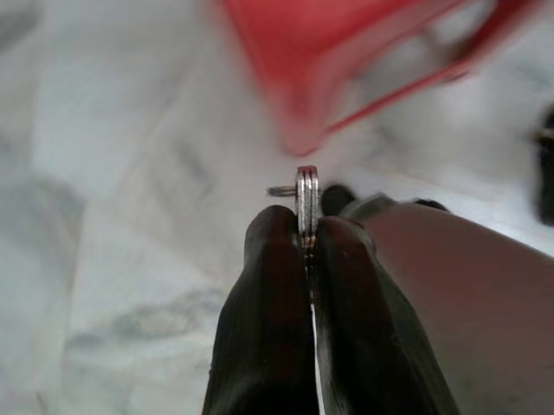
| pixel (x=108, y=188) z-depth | 60.7 centimeters. |
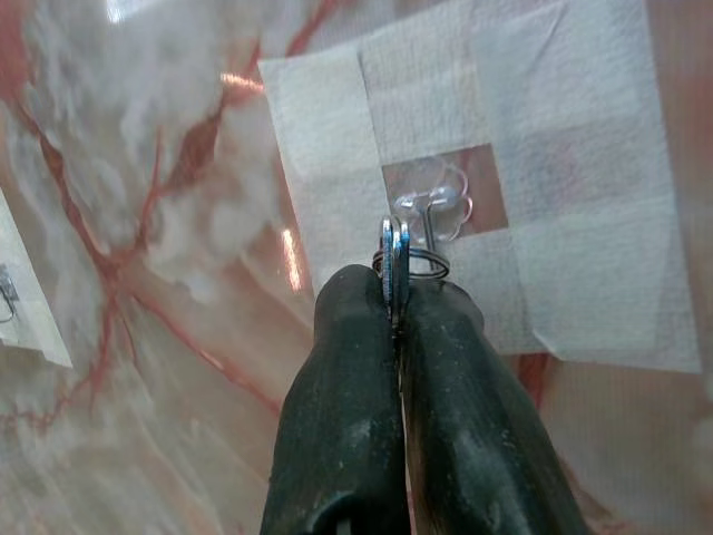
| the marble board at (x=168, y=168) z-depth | 17.4 centimeters. |
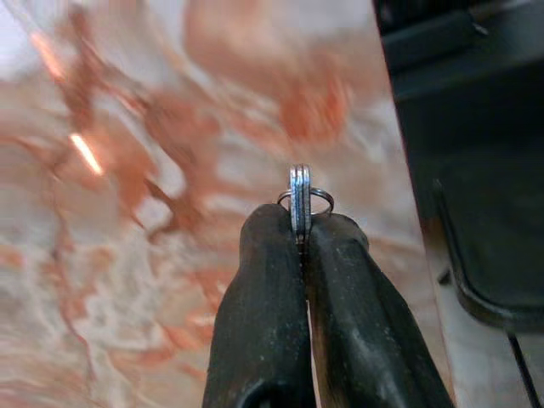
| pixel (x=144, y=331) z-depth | 31.8 centimeters. |
